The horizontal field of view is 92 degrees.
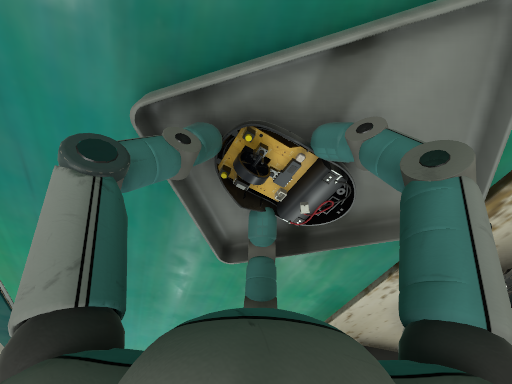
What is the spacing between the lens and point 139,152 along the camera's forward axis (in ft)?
0.33

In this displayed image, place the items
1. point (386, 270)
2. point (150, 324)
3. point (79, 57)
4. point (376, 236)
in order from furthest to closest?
point (150, 324) > point (386, 270) > point (376, 236) > point (79, 57)

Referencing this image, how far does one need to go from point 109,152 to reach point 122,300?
2.09 inches

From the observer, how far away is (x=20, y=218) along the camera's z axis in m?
0.22

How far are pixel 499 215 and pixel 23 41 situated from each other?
33.7cm

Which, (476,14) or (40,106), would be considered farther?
(40,106)

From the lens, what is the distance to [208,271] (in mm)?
267

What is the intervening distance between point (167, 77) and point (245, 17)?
0.178ft

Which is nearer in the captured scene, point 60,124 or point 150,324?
point 60,124

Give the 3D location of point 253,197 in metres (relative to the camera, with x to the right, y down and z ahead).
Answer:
(-0.002, 0.004, 0.184)

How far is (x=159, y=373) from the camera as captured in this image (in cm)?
2.7

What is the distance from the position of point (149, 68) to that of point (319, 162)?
0.378ft

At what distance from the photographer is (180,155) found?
117 millimetres

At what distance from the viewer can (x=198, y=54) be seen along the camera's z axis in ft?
0.44

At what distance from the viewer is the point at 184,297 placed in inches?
12.01

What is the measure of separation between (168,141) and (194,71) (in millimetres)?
52

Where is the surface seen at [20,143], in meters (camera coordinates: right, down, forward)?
(-0.166, -0.034, 0.174)

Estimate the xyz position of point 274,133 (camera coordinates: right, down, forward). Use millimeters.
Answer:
(12, -37, 155)

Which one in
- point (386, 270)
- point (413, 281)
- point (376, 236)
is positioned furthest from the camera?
point (386, 270)

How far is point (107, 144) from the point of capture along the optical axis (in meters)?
0.09

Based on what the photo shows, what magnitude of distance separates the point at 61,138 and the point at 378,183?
22.7 cm

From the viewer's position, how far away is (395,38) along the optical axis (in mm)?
124

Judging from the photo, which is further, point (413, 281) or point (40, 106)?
point (40, 106)
